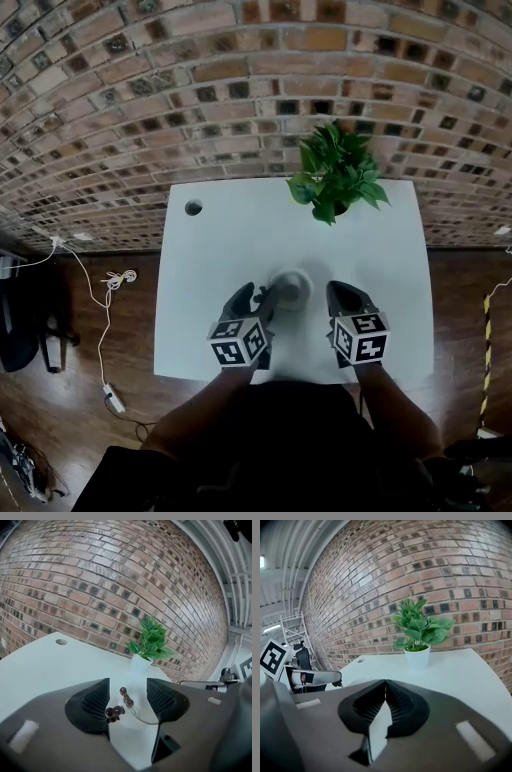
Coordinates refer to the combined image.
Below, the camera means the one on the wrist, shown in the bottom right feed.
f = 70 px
How far from the camera would you say the white pot at [417, 659] is? (in centimetres) Reply in plain English.
The distance from the camera to the white pot at [417, 659] comes out to 26.1 centimeters.
What distance separates the point at [319, 659] from the white pot at [417, 659]? (in centimetres) Reply in plain English.
The point at [319, 659] and the white pot at [417, 659] are 224.2 centimeters apart.
Let me know the depth of the point at [319, 659]. (in centimetres) Reply in plain English.
The point at [319, 659] has a depth from the camera of 153.1 centimeters.
Tell me how far into the scene the point at [367, 668] sits, measured from the camera. (in centimetres) Reply in plain English.
The camera sees the point at [367, 668] at a depth of 42.8 centimeters.
Ranking the point at [359, 653] and the point at [417, 662] by distance from the camera, which comes out farther? Reply in plain English.
Of the point at [359, 653] and the point at [417, 662], the camera is farther from the point at [359, 653].
Which has more distance from the camera: the point at [384, 578] or the point at [420, 615]? Reply in plain English.
Of the point at [420, 615] and the point at [384, 578], the one with the larger depth is the point at [384, 578].
Can you tell if the point at [445, 674] is more than 10 centimeters away from the camera?
yes
Estimate, in the real 3D scene, the distance from the point at [417, 662] to the point at [384, 578]. (in centimetres) Reply in plain English.
As the crow flies, the point at [417, 662] to the point at [384, 578] is 46.6 centimeters.
